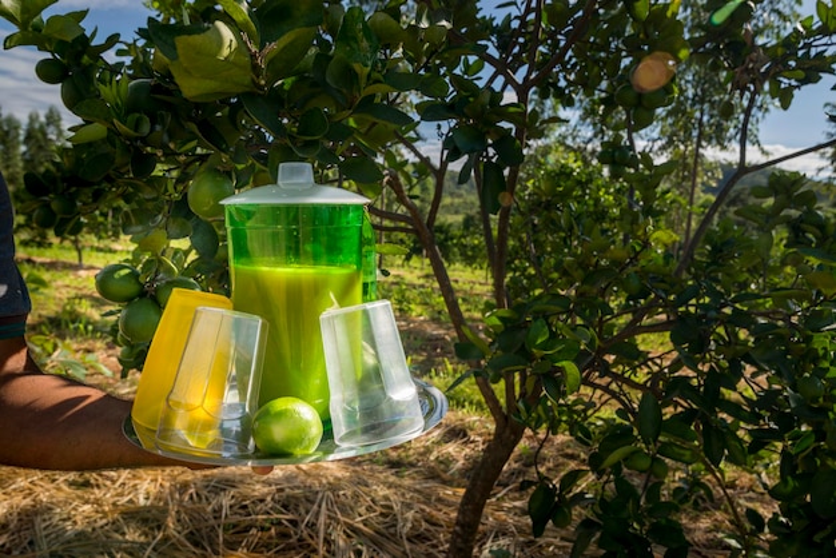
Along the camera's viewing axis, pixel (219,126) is 0.750 m out.
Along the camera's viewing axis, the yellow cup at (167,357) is 0.817 m out.
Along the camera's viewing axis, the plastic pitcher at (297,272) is 0.775 m out.
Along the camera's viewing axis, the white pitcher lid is 0.735 m out.
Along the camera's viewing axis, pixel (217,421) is 0.747 m out.
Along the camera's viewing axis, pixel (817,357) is 1.121 m out.
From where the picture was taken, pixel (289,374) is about 0.801 m away.
